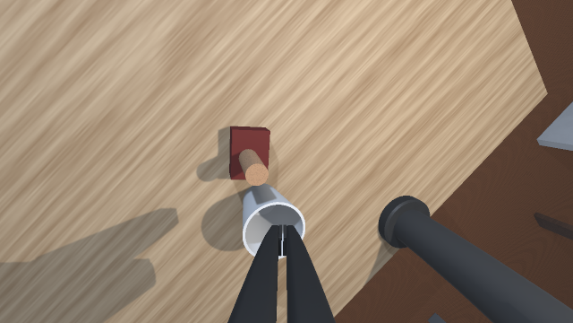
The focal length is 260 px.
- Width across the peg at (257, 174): 1 inch
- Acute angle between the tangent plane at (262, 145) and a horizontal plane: 0°
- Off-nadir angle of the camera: 22°
